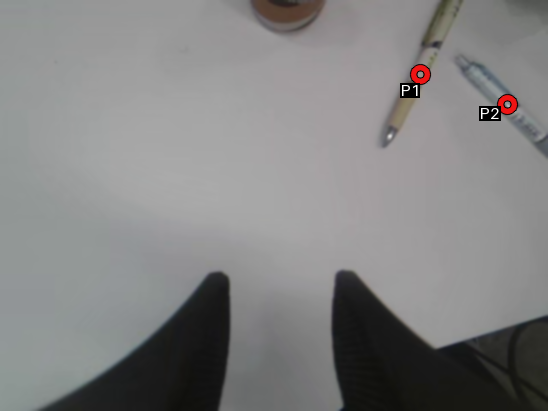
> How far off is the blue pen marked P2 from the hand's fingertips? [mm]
Approximately 308 mm.
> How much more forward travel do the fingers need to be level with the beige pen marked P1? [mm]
Approximately 241 mm.
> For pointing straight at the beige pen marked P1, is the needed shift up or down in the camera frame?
Up.
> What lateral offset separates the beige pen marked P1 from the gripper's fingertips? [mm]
Right: 110 mm.
